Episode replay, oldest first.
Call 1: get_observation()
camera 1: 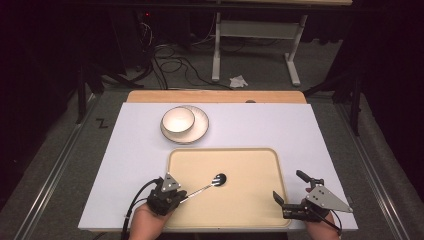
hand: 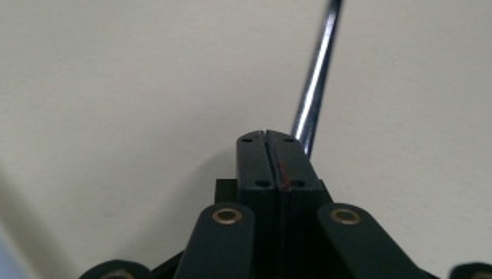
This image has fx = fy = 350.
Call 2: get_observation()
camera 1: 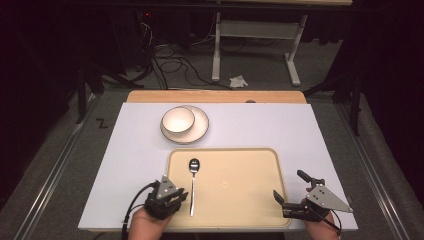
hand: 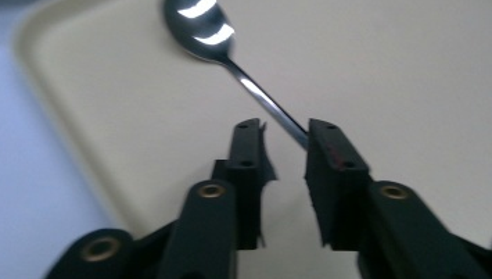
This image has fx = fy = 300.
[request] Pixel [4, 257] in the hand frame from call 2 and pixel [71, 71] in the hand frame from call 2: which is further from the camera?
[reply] pixel [71, 71] in the hand frame from call 2
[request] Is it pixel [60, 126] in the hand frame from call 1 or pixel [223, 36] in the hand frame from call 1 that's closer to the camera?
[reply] pixel [60, 126] in the hand frame from call 1
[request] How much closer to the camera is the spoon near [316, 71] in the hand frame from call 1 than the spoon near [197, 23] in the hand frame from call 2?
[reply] 3.3 centimeters
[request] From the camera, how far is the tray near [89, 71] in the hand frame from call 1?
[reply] about 12.2 centimeters
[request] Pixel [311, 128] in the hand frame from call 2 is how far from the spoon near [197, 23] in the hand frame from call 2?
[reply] about 10.5 centimeters
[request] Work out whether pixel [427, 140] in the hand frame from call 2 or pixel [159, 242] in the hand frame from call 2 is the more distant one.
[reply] pixel [427, 140] in the hand frame from call 2
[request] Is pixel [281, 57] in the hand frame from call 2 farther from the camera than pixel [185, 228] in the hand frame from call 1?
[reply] yes
